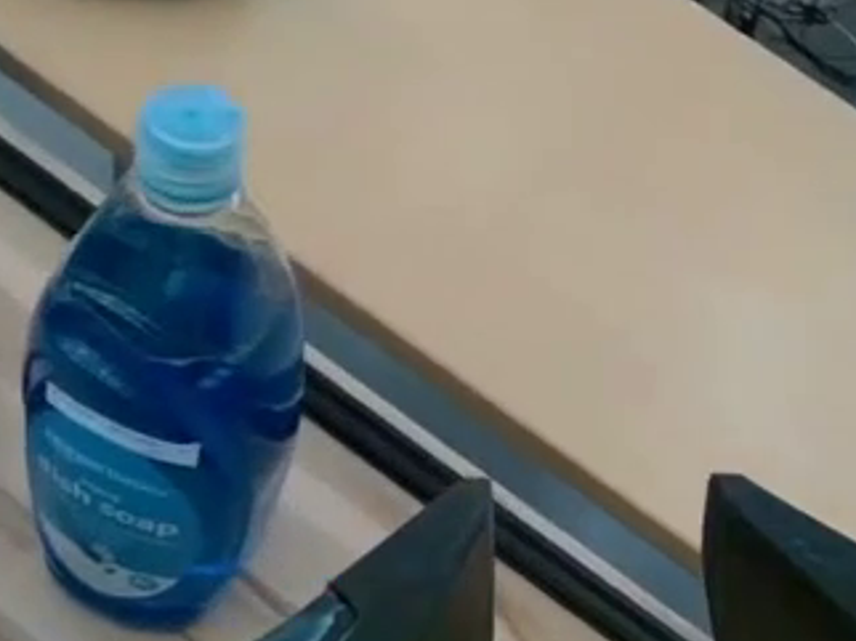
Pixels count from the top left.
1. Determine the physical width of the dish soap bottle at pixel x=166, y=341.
9.4 cm
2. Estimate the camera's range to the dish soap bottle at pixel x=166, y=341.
27.9 cm
